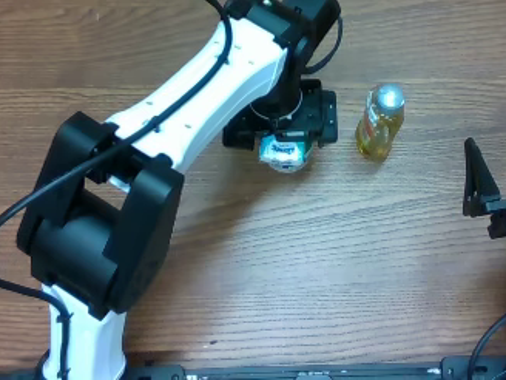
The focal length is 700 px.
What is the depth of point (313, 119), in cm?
77.5
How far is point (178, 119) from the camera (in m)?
0.509
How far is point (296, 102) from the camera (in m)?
0.752
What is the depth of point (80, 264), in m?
0.489
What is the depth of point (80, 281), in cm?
49.3
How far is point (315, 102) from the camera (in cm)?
78.5
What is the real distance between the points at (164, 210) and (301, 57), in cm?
22.4
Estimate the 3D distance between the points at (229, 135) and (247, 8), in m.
0.226
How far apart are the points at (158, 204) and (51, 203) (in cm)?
8.3
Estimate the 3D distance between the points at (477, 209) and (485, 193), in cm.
1.7
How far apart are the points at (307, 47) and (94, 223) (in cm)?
24.7
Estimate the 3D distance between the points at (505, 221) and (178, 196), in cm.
35.6
